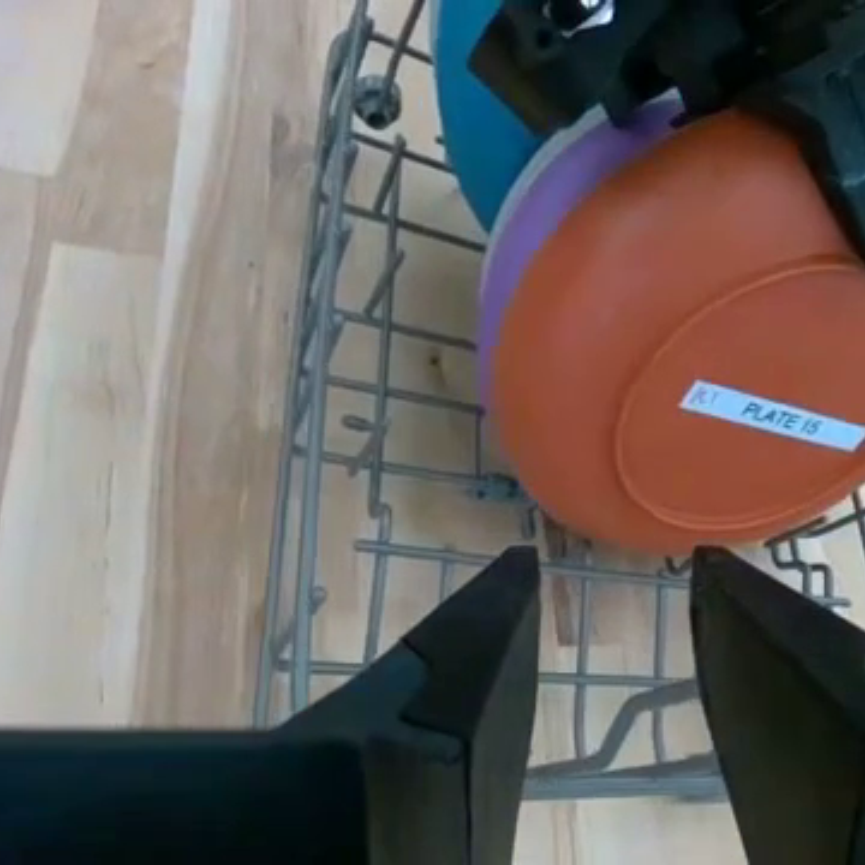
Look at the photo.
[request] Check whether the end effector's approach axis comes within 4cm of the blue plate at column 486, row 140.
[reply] No.
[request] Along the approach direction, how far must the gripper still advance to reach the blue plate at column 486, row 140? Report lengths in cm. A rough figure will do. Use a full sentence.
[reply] Along where the gripper points, the separation between its tips and the blue plate at column 486, row 140 is 26cm.
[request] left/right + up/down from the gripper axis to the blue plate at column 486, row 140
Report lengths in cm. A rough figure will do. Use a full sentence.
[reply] In the tool frame, pointing the fingers straight at the blue plate at column 486, row 140 calls for a shift of 3cm to the left and 6cm up.
